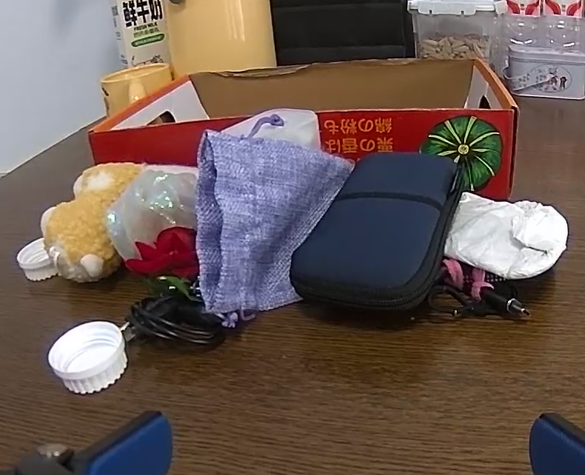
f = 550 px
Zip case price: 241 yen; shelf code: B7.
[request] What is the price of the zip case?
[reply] The zip case costs 241 yen.
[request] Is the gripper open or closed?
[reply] It is open.
[request] Is it the red cardboard box at x=389, y=123 or the spot at x=226, y=78 that's closer to the camera?
[reply] red cardboard box at x=389, y=123
[request] What's the depth of the spot at x=555, y=335 in this frame, in cm?
[reply] 24.8
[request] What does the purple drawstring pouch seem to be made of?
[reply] It seems to be made of woven fabric.
[request] Of the spot at x=7, y=282 and the spot at x=248, y=21, which one is farther from the camera?
[reply] spot at x=248, y=21
[request] Roughly how much farther back than the spot at x=233, y=187 is the spot at x=112, y=36, in cm?
[reply] 70.2
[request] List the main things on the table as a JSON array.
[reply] ["red cardboard box", "purple drawstring pouch", "dark blue zip case", "tan plush toy", "red artificial flower", "black cable", "white bottle caps", "crumpled white item", "iridescent wrapped item", "yellow mug"]
